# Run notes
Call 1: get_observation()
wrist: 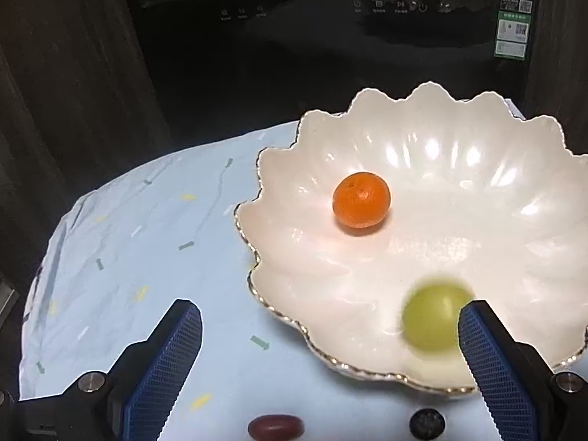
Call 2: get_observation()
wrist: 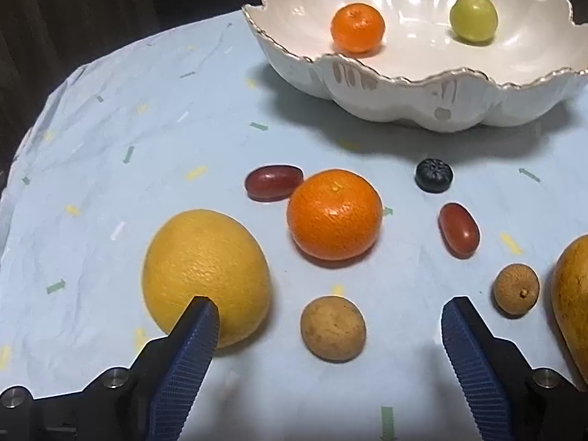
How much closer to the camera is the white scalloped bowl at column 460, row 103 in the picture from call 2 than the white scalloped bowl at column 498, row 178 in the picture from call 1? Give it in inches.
5.5in
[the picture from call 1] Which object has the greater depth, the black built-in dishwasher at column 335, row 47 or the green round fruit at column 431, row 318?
the black built-in dishwasher
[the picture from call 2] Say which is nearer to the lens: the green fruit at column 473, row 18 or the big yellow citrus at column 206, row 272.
the big yellow citrus
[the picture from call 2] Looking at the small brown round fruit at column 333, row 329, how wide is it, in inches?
1.0in
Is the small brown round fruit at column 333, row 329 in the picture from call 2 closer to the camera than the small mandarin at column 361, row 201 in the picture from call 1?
yes
